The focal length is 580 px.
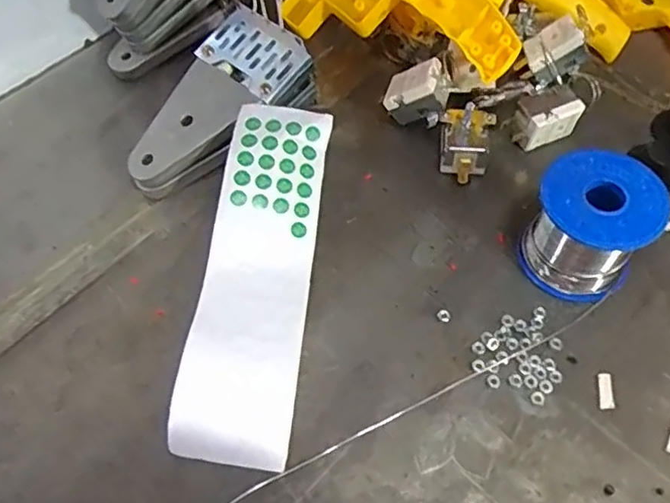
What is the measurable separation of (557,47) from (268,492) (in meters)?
0.338

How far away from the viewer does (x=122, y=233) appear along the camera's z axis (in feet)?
1.221

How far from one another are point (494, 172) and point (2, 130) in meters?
0.364

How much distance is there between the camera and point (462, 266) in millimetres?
349

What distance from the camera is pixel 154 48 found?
0.442 metres

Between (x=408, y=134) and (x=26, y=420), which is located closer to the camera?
(x=26, y=420)

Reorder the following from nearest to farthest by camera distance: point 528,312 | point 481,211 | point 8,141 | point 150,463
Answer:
point 150,463, point 528,312, point 481,211, point 8,141

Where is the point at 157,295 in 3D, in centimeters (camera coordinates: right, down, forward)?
(-10.7, 2.7, 34.8)

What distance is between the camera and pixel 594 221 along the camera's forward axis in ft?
0.968

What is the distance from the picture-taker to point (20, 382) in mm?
326

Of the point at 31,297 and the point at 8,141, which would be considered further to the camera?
the point at 8,141

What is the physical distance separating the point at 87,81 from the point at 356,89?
0.212 metres

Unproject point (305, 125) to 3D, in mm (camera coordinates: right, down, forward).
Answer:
(-19, -80, 365)

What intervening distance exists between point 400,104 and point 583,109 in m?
0.119

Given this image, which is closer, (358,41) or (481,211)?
(481,211)

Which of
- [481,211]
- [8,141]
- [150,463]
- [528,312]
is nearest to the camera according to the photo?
[150,463]

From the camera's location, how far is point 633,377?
12.16 inches

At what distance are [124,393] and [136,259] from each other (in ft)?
0.281

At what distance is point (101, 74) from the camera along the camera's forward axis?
45.5cm

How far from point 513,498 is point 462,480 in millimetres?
26

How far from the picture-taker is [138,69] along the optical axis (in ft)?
1.473

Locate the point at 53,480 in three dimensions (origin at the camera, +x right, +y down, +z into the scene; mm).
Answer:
(-144, 117, 295)

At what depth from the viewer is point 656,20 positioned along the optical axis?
1.455 feet
